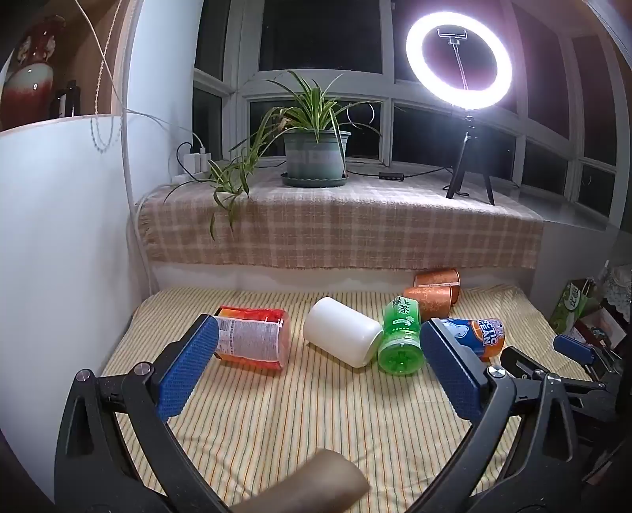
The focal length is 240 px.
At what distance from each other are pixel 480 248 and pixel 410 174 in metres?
0.692

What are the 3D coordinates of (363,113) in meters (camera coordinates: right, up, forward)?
(0.225, 0.665, 1.036)

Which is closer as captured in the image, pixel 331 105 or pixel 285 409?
pixel 285 409

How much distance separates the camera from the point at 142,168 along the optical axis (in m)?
0.424

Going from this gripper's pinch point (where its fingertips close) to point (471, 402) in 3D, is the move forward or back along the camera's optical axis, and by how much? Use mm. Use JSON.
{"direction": "back", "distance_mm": 74}

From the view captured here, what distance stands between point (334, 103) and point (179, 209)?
377 mm

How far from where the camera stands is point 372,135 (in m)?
1.087

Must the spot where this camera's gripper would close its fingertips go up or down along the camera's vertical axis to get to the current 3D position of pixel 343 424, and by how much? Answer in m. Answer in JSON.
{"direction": "down", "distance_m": 0.172}

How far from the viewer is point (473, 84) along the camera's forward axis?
368 millimetres

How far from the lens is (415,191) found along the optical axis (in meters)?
0.489

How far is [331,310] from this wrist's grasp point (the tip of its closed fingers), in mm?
205

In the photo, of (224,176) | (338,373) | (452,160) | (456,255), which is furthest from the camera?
(452,160)

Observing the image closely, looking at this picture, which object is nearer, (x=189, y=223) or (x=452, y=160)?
(x=189, y=223)

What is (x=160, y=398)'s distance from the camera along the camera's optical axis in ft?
0.184

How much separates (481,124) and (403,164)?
23.29 inches

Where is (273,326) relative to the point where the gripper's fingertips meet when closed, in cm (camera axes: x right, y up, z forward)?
(-5.3, -6.0, 15.7)

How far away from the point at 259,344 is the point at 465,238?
422 mm

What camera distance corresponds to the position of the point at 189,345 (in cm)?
8.1

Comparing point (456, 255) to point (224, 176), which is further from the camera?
point (456, 255)

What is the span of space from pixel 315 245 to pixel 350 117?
904mm

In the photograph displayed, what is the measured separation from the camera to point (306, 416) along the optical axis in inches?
9.57

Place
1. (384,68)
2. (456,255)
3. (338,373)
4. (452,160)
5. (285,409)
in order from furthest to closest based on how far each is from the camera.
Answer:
(452,160)
(384,68)
(456,255)
(338,373)
(285,409)

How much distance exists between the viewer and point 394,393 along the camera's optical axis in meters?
0.269

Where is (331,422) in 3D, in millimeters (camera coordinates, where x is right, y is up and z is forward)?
(18, -205, 235)

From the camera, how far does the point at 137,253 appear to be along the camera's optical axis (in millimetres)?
435

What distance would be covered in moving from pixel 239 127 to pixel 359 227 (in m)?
0.905

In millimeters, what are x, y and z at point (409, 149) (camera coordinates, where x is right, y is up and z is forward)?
(465, 501, 1084)
